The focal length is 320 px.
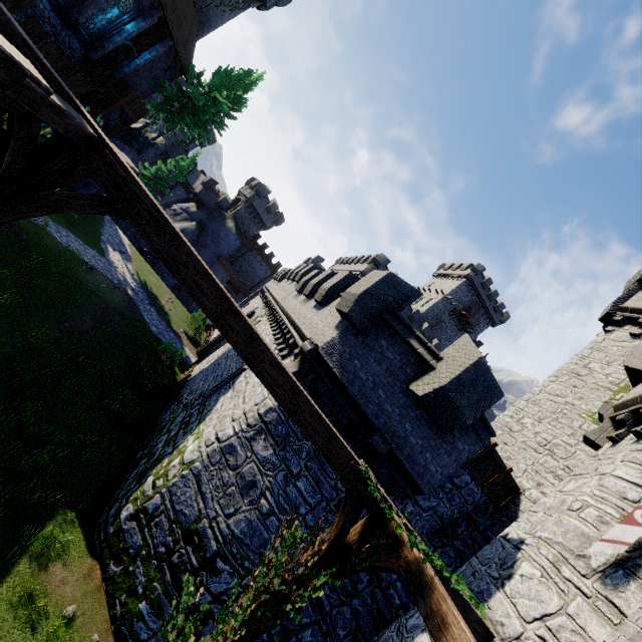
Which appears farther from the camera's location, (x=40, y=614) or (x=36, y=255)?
(x=36, y=255)

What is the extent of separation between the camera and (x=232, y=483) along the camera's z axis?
356 inches

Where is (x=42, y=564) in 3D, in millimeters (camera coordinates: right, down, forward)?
(-6734, 5885, 7766)

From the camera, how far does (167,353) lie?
2130 centimetres

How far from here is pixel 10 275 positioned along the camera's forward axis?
1172cm

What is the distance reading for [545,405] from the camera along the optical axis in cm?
1280

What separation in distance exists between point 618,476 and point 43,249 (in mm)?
20913

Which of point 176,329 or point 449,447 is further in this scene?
point 176,329

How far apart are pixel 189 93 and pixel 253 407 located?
1169 inches

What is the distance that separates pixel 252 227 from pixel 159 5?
30531 mm

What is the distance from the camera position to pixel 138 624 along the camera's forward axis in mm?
8172

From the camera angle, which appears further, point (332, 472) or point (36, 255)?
point (36, 255)

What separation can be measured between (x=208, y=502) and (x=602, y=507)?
30.2 ft

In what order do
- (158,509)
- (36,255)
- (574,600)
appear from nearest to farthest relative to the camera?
(574,600) → (158,509) → (36,255)

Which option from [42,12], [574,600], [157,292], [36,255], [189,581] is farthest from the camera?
[157,292]

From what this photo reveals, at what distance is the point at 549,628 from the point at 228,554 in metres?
6.99

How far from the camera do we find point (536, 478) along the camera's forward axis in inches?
423

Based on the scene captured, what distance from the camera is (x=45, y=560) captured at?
25.8ft

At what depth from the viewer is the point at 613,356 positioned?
1282 centimetres

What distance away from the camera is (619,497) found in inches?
247

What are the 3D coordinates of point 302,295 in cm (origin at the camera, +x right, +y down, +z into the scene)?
(-106, -147, 1841)

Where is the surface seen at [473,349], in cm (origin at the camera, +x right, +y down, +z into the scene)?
(387, 72, 812)

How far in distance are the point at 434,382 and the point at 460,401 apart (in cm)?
75
